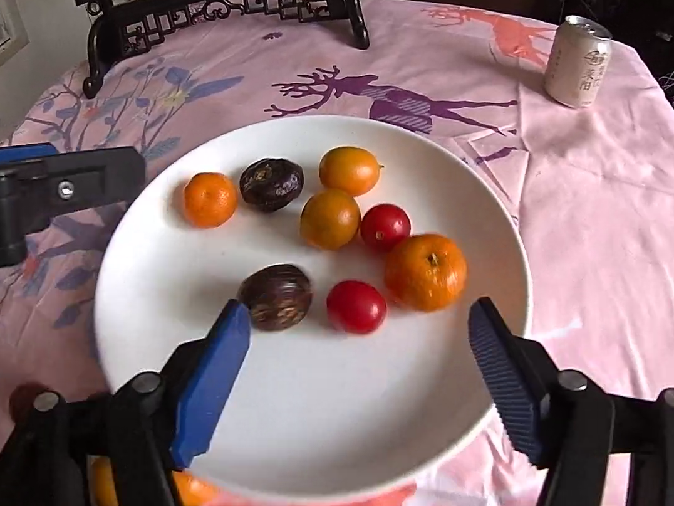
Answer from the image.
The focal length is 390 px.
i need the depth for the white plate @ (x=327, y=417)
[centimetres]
That's 17.6cm.
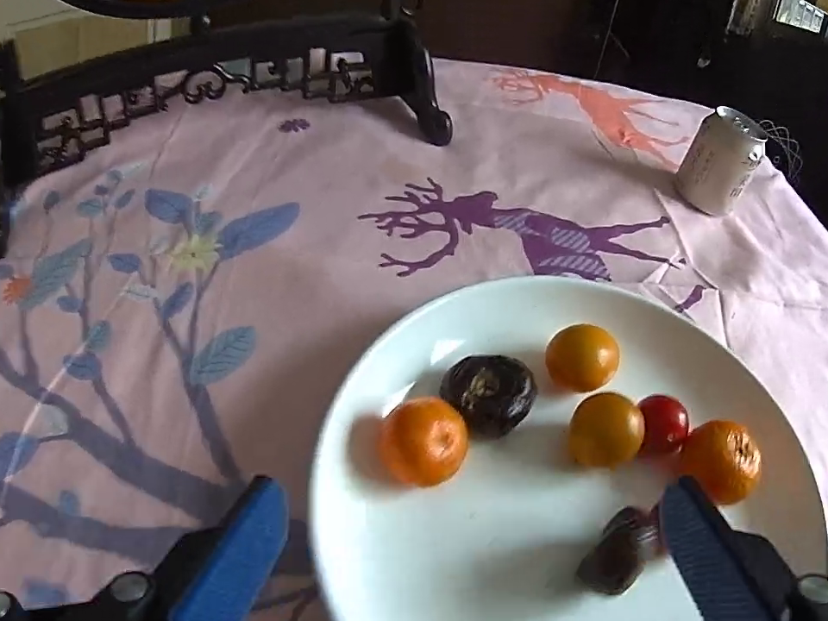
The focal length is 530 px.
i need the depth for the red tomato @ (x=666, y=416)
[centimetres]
That's 24.7cm.
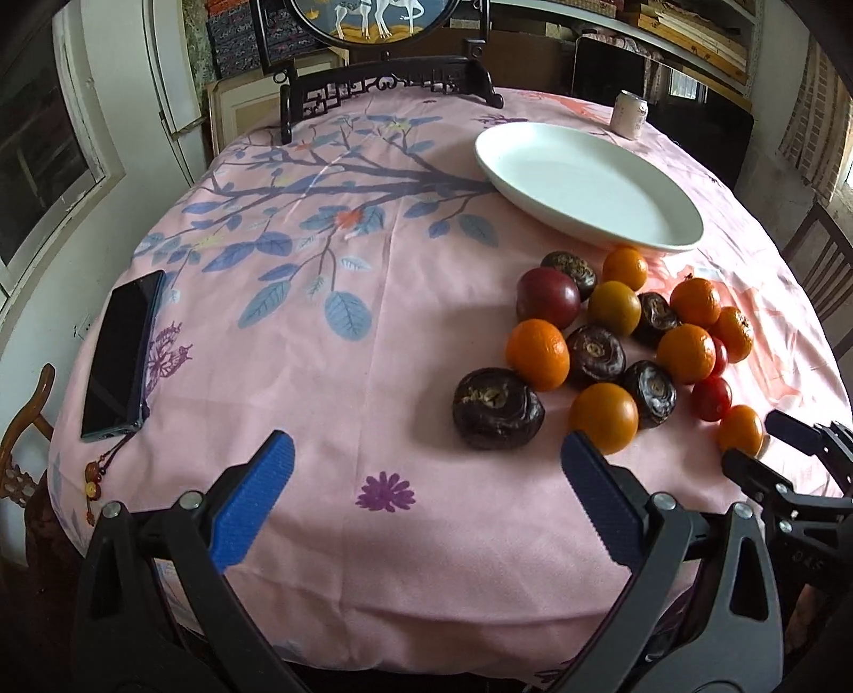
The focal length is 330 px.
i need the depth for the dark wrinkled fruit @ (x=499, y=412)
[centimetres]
That's 14.7cm.
